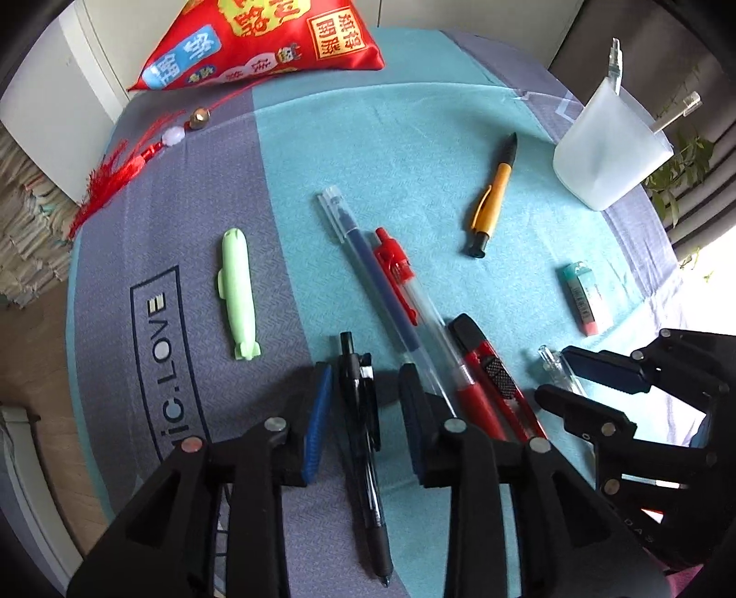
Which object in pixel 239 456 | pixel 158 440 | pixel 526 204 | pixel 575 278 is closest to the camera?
pixel 239 456

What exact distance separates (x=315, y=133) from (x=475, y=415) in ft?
0.639

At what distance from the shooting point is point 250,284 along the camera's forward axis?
13.2 cm

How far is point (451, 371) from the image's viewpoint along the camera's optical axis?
128mm

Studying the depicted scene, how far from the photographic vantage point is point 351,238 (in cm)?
14.4

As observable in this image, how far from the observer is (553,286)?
149 mm

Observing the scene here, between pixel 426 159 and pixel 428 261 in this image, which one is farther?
pixel 426 159

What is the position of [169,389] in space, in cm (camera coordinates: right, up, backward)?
(-10.4, -4.7, -11.5)

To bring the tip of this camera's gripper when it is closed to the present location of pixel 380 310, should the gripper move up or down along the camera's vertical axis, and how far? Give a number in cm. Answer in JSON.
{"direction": "up", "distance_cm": 3.0}

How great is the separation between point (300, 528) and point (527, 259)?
195 mm

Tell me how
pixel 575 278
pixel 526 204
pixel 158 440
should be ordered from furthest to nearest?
pixel 526 204 → pixel 575 278 → pixel 158 440

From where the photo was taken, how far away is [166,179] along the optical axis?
14.9 centimetres

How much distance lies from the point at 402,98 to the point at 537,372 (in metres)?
0.218

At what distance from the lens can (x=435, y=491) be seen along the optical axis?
11.3 cm

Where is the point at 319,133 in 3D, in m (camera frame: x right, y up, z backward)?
(-0.034, 0.114, -0.166)

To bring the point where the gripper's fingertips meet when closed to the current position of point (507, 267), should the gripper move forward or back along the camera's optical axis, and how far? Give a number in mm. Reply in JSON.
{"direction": "forward", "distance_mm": 19}

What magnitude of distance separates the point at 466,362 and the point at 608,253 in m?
0.162

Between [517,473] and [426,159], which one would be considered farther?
[426,159]

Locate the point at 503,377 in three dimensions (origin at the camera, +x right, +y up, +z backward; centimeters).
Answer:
(6.5, -3.7, -12.2)

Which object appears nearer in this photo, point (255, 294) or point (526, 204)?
point (255, 294)

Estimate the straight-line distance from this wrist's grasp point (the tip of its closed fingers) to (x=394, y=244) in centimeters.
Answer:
6.5

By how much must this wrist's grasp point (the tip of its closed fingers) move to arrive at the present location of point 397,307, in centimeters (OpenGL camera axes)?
(1.4, 3.1, -0.5)

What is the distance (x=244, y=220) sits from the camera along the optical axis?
0.475 feet

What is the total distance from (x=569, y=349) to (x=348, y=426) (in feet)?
0.407

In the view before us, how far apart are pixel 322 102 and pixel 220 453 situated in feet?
0.738

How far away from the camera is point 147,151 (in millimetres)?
149

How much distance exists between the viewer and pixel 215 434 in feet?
0.368
